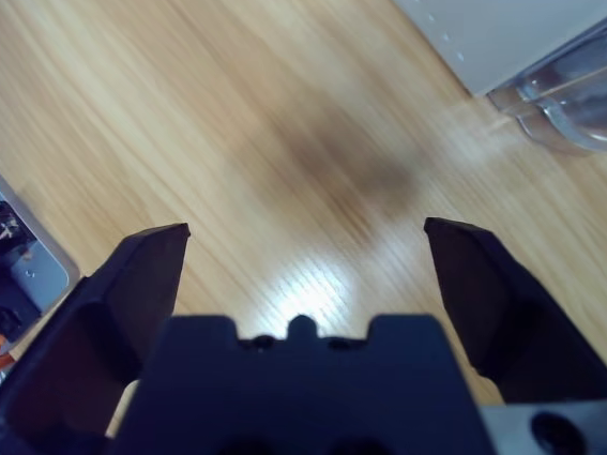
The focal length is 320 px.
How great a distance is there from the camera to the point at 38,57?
20.9 cm

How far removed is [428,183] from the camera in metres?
0.188

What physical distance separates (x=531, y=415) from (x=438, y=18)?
6.65 inches

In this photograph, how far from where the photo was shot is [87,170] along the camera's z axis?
215 millimetres

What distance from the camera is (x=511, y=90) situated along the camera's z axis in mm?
159

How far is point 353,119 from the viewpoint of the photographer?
7.41 inches

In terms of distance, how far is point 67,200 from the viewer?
22.1 centimetres

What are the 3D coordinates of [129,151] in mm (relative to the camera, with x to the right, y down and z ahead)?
(-114, -50, 209)

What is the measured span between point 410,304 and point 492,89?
126mm

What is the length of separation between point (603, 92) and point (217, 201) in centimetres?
19.1

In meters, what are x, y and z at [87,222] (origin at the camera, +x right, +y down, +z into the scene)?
(-0.151, -0.004, 0.221)

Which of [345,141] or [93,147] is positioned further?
[93,147]

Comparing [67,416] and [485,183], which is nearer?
[67,416]

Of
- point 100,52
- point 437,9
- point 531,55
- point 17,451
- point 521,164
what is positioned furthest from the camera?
point 100,52

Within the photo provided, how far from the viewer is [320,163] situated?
0.194m

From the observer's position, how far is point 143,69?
0.200 m

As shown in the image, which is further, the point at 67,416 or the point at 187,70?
the point at 187,70

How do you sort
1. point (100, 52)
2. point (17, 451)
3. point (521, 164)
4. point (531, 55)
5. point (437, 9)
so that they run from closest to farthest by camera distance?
point (17, 451)
point (531, 55)
point (437, 9)
point (521, 164)
point (100, 52)

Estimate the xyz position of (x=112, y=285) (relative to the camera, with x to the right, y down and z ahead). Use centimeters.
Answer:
(-4.5, 1.4, 7.4)

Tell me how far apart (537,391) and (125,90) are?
0.808ft

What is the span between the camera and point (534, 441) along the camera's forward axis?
0.043 m

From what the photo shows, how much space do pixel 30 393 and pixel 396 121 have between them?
0.189m

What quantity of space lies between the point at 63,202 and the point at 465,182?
0.264 metres
